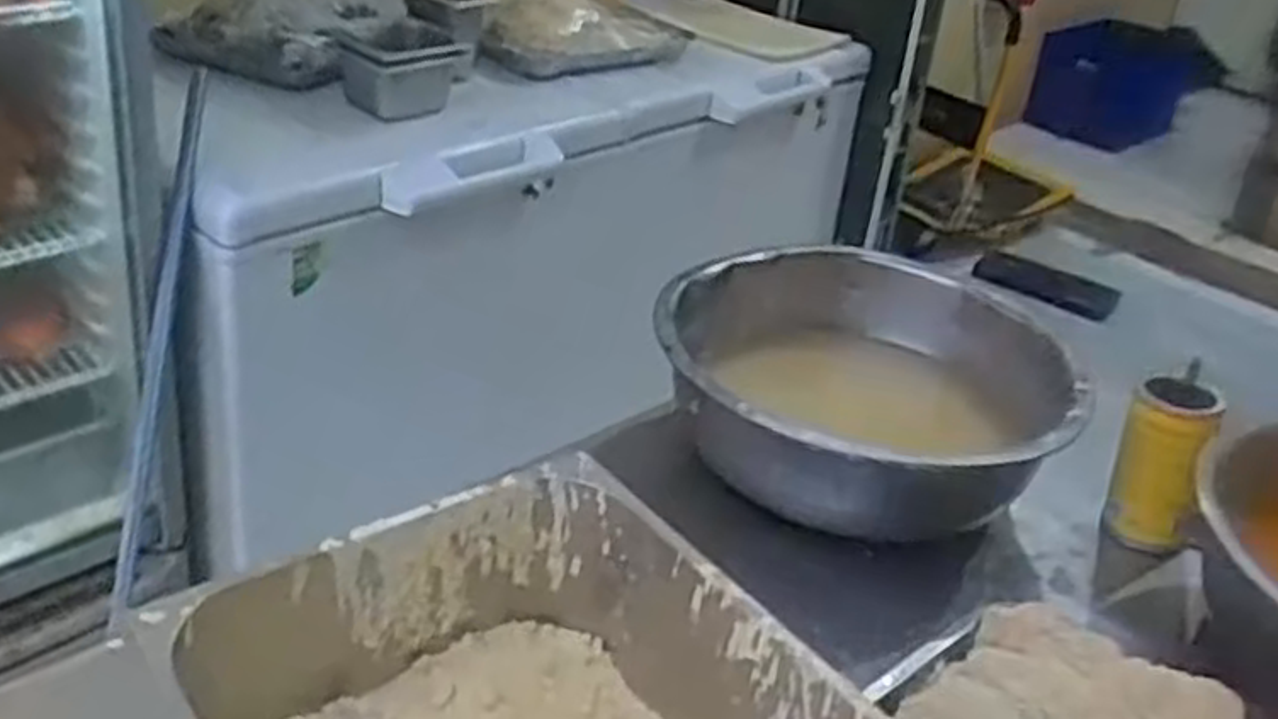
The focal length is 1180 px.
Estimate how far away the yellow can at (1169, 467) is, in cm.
102.8
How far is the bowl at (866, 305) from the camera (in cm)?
107.4
